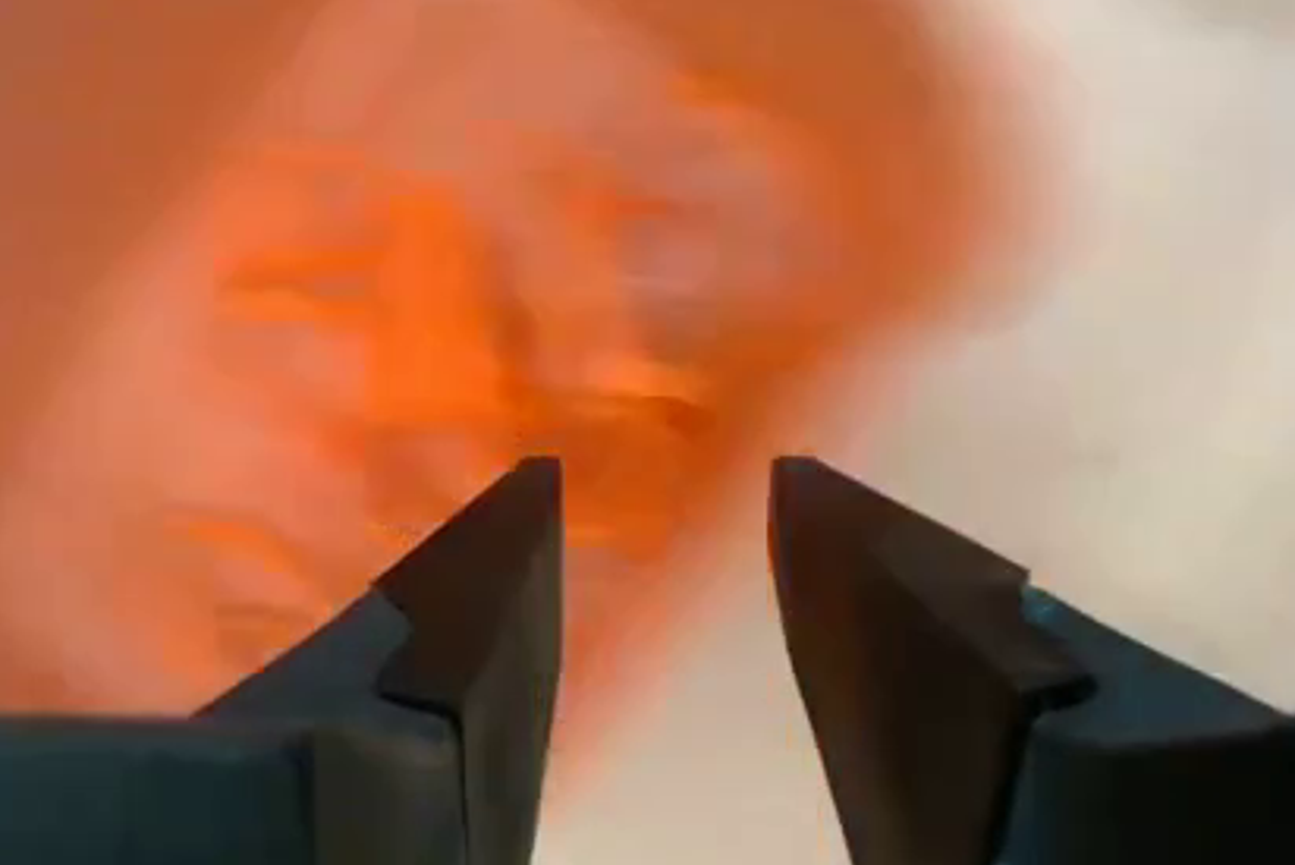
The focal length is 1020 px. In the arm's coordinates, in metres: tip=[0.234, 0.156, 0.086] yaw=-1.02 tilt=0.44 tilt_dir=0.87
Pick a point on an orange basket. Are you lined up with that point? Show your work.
Orange basket: pixel (388, 133)
Spot straight below the gripper: (696, 474)
Error right in the image ≈ -0.062 m
Error up in the image ≈ 0.070 m
Image right, in the arm's axes = (cos(yaw), sin(yaw)) = (cos(-1.02), sin(-1.02)) = (0.523, -0.852)
Image up, in the arm's axes = (-sin(yaw), cos(yaw)) = (0.852, 0.523)
Move = error right × image right + error up × image up = -0.062 × (0.523, -0.852) + 0.070 × (0.852, 0.523) = (0.027, 0.089) m
Goal = tip + move = (0.234, 0.156) + (0.027, 0.089) = (0.261, 0.245) m
Distance to move = √(0.027² + 0.089²) = 0.093 m
Lined up (within 0.02 m)? 0.093 ≥ 0.02, so no
